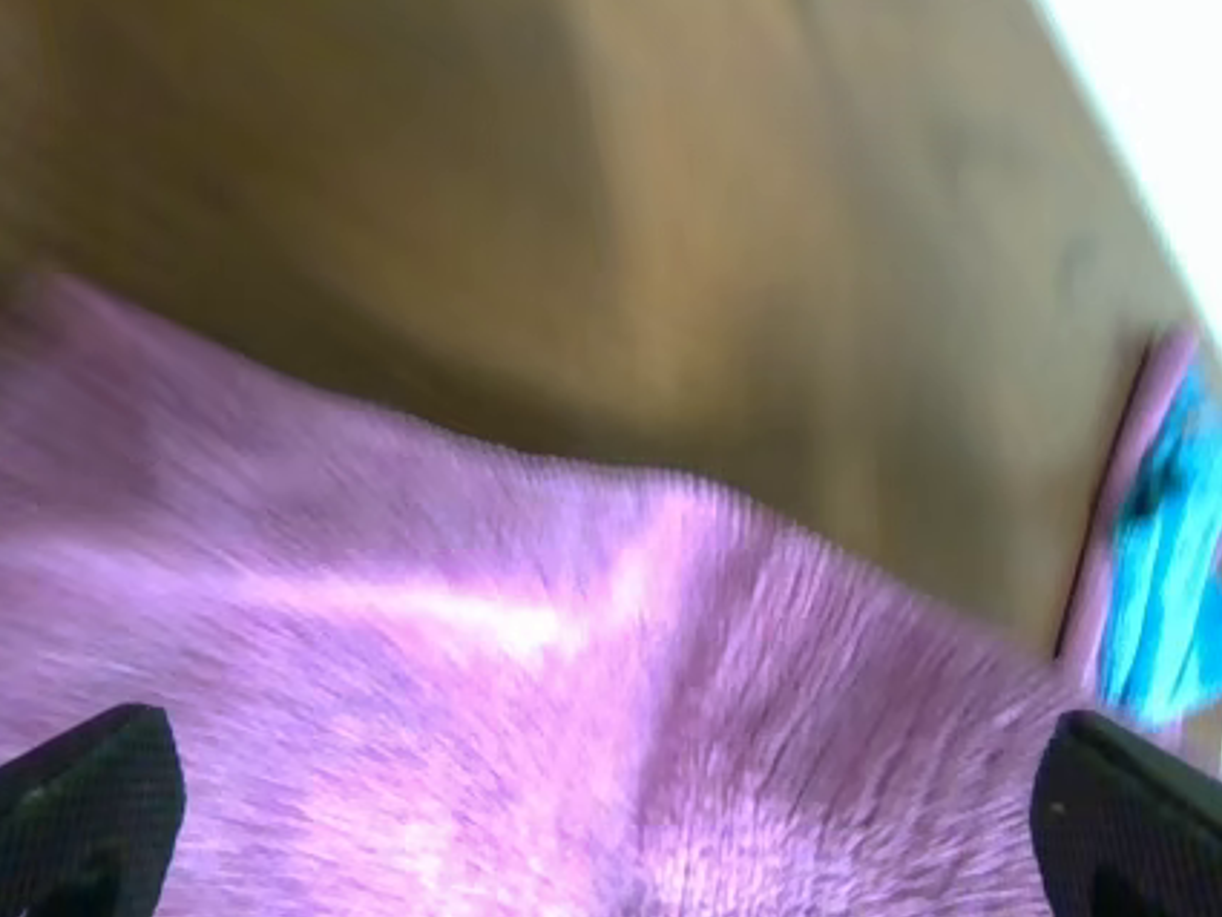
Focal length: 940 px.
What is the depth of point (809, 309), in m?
0.283
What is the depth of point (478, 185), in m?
0.192
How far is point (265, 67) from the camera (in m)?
0.158
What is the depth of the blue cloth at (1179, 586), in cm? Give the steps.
Actual span ≈ 19.9 cm
Edge pixels: (1163, 724), (1204, 388)
Span in pixels = √((1204 - 1163)² + (724 - 388)²) = 338 px
Distance = focal length × actual span / span in pixels = 940 × 19.9 / 338 = 55.3 cm
